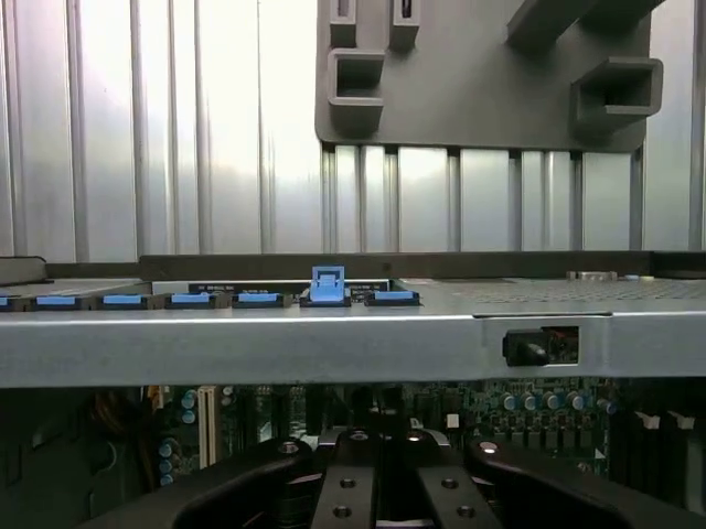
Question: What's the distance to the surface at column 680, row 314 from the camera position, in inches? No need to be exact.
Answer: Along the camera's viewing axis, the surface at column 680, row 314 is 4 inches out.

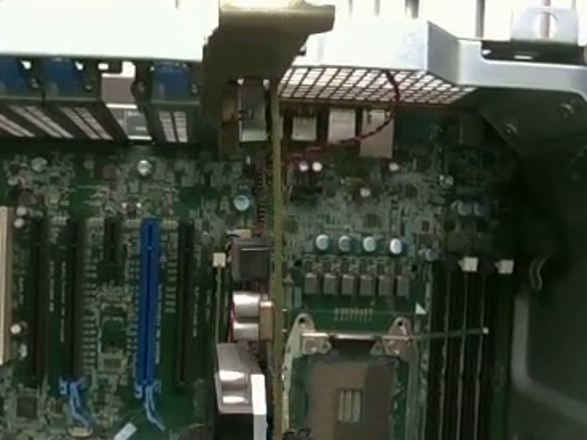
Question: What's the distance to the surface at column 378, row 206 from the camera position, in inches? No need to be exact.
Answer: Along the camera's viewing axis, the surface at column 378, row 206 is 14 inches out.

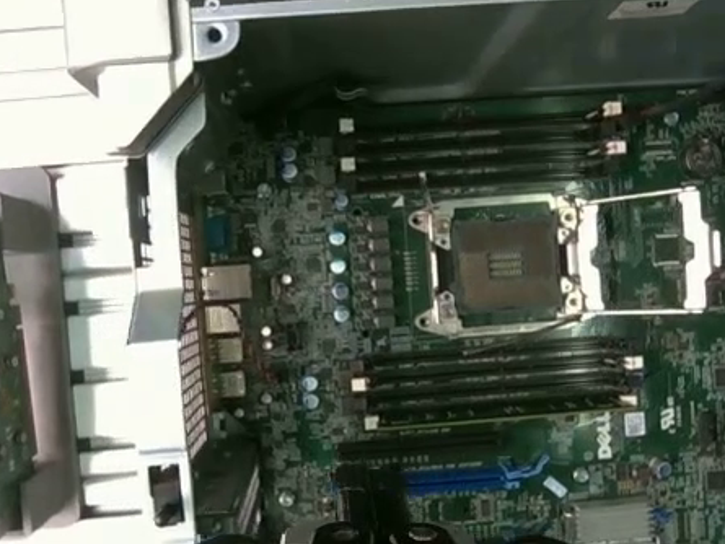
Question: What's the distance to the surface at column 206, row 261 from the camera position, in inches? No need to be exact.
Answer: Along the camera's viewing axis, the surface at column 206, row 261 is 13 inches out.

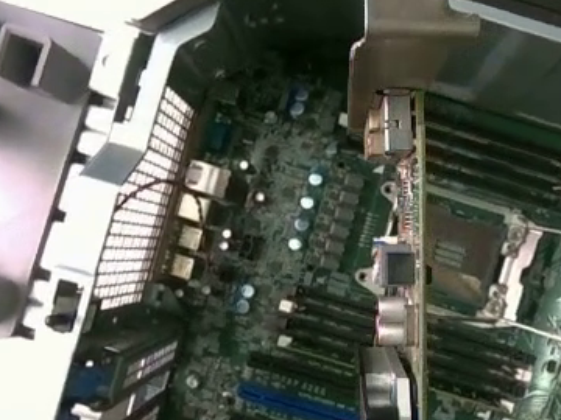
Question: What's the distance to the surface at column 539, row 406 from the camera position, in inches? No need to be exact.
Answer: Along the camera's viewing axis, the surface at column 539, row 406 is 14 inches out.

